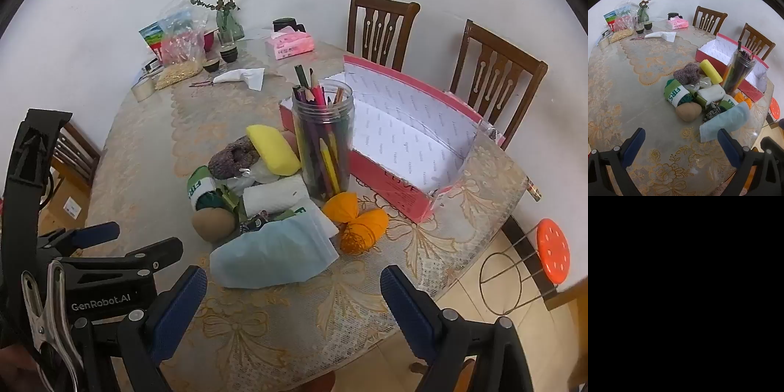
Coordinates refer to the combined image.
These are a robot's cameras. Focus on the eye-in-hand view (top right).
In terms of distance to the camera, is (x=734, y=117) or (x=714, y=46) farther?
(x=714, y=46)

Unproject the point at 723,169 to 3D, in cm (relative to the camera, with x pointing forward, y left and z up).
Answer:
(15.8, -9.4, -16.9)

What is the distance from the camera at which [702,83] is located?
0.22 m

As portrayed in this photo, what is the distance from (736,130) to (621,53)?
1.845ft

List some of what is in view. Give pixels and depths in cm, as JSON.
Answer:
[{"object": "pink tissue pack", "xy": [677, 24], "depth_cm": 47.3}, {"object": "rolled green sock", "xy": [676, 94], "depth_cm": 19.2}]

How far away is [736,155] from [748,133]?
0.21 metres

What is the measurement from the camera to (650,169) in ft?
0.48

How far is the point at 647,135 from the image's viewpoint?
183 mm

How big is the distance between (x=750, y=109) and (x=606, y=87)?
49.5 centimetres

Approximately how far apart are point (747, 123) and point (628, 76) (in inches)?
16.02

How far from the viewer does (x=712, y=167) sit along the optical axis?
0.528ft

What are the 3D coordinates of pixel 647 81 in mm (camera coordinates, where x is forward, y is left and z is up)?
(258, 114, 52)

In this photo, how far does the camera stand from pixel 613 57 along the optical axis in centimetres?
31.6

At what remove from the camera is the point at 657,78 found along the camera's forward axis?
0.874 ft

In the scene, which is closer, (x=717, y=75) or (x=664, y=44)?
(x=717, y=75)

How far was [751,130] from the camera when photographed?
0.21 metres

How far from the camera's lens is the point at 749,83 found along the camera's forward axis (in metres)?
0.23
